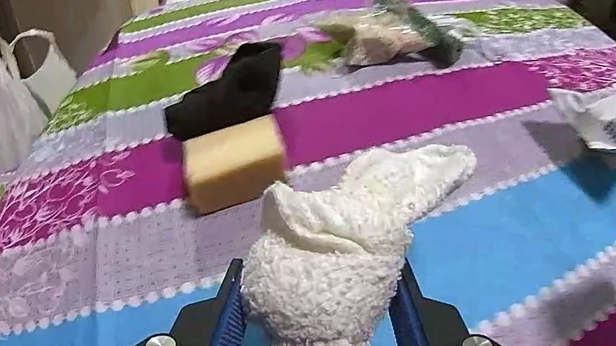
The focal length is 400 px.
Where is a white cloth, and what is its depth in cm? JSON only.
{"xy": [341, 263], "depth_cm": 9.8}
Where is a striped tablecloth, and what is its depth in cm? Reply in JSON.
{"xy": [551, 191], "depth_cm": 20.1}
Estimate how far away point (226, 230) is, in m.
0.194
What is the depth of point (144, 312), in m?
0.159
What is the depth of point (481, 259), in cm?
17.3
